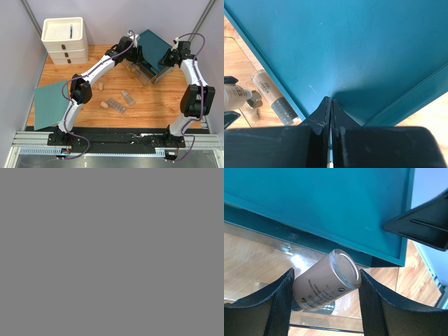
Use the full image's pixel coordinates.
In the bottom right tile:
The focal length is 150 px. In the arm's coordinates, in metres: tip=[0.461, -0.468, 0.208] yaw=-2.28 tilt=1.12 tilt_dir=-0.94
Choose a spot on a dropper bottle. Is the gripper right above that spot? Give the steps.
Dropper bottle: at (324, 289)
Spot straight below the gripper: (327, 272)
Offset right in the image ~ -0.015 m
Offset up in the image ~ -0.015 m
Image right, in the arm's axes = (cos(yaw), sin(yaw)) = (cos(-2.28), sin(-2.28)) = (-0.651, -0.759)
Image up, in the arm's axes = (-sin(yaw), cos(yaw)) = (0.759, -0.651)
Move = offset right * image right + offset up * image up = -0.015 * (-0.651, -0.759) + (-0.015) * (0.759, -0.651) = (-0.002, 0.021) m
Goal = tip + move = (0.461, -0.468) + (-0.002, 0.021) = (0.459, -0.447) m
Length of the move = sqrt((-0.002)**2 + 0.021**2) = 0.021 m
Lined up (within 0.02 m)? 0.021 >= 0.02, so no
